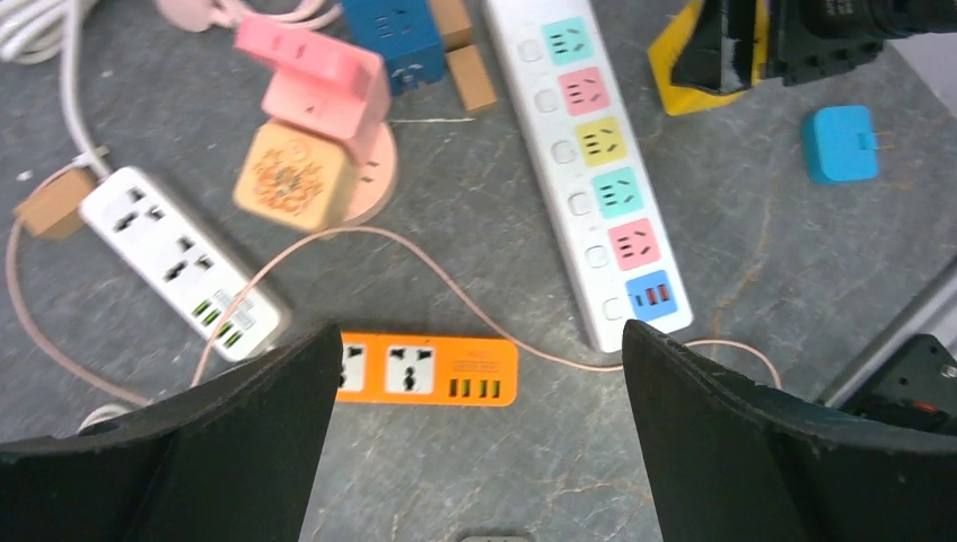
(1) Work out how far left or right the white power strip seen at 546,34 is from the claw.
Solution: Right 51 mm.
(2) Which is closer to your fingertips, the blue plug adapter seen at 839,136 or the pink charger?
Solution: The pink charger.
(3) Camera distance of the orange power strip seen at 406,369?
Solution: Approx. 352 mm.
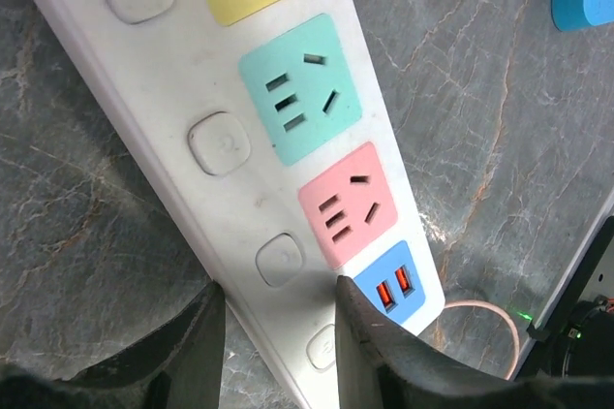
(4) Work out how far left or right the white power strip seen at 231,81 is from the claw.
Solution: Left 12 mm.
(5) Camera distance of the white power strip?
Solution: Approx. 114 mm.
